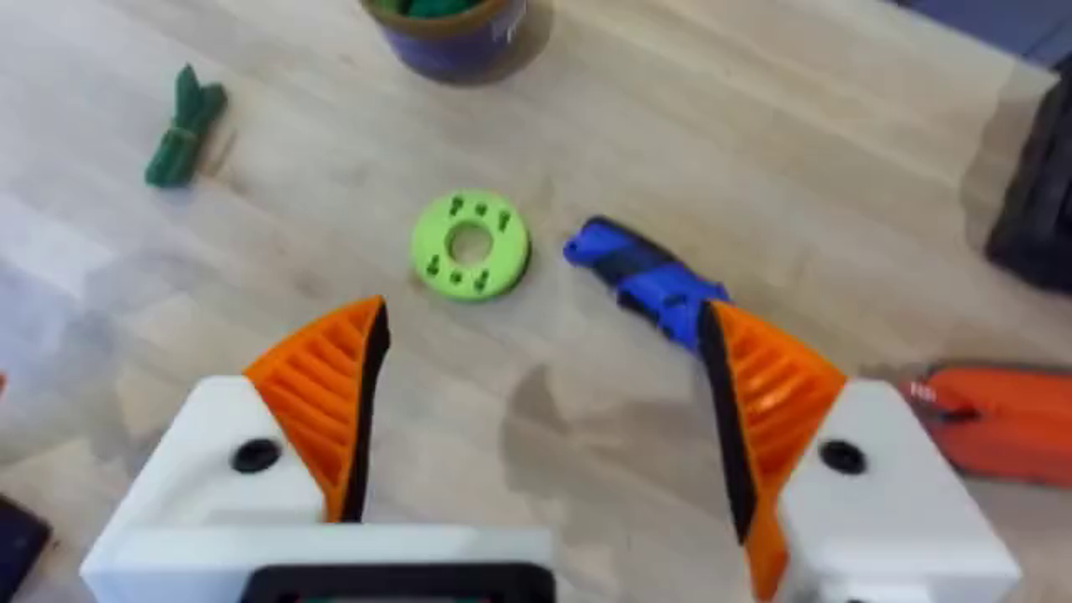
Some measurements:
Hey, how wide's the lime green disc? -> Somewhere near 3 in.
